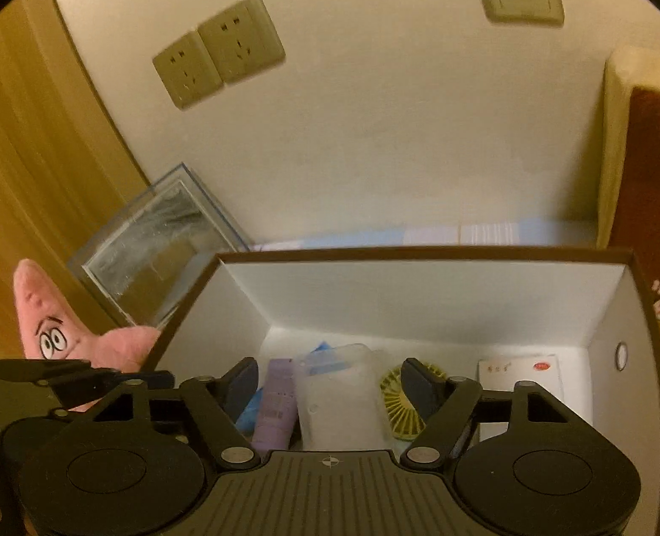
**What's the camera's distance to the surface at (179, 62), in cm?**
29.9 centimeters

**I'd like the distance from the camera to the surface at (218, 329). I need it in cm.**
28.2 centimeters

**depth from camera for the surface at (358, 257)
I need it in cm.**
22.3 centimeters

**Quick one: the surface at (487, 56) nearer the lens than the surface at (98, 317)?**
Yep

**Say the depth of the surface at (108, 85). I need it in cm.**
33.0 centimeters

**the depth at the surface at (318, 257), in cm?**
23.8 centimeters

**How long would a straight line from the surface at (218, 329) to the surface at (98, 317) be, in cm?**
20.8 centimeters

**How far from the surface at (108, 85) is the surface at (318, 257), in cm?**
43.2 centimeters

